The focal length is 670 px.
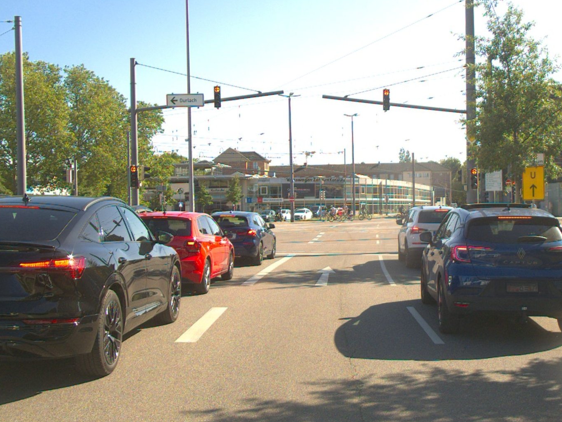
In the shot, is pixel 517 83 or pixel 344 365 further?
pixel 517 83

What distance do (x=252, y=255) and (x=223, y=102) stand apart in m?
10.5

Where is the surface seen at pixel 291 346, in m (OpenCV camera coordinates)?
(0.12, 1.45, 7.53)

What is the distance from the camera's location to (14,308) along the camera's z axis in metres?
5.34

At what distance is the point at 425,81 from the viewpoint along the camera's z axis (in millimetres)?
28295

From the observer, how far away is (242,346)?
7616mm

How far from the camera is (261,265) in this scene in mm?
18667

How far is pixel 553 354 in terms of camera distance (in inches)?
279

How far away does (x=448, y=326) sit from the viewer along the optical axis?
819 centimetres

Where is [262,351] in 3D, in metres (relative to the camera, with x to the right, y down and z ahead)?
(-0.20, 1.47, 7.33)

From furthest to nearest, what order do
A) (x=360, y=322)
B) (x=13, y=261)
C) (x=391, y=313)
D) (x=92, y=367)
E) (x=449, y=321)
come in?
1. (x=391, y=313)
2. (x=360, y=322)
3. (x=449, y=321)
4. (x=92, y=367)
5. (x=13, y=261)

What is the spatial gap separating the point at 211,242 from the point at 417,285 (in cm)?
445

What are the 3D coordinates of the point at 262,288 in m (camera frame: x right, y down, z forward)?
(-0.35, 1.43, 12.96)

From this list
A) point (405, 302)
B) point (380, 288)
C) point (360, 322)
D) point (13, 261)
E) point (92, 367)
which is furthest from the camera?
point (380, 288)

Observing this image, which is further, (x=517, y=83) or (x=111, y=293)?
(x=517, y=83)

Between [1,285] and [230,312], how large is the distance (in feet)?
16.5

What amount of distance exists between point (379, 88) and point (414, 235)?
11102mm

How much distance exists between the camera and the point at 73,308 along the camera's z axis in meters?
5.57

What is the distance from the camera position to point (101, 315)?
6.00 metres

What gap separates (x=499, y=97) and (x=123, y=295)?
14721 mm

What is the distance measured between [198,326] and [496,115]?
12072mm

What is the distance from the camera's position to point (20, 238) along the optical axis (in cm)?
570
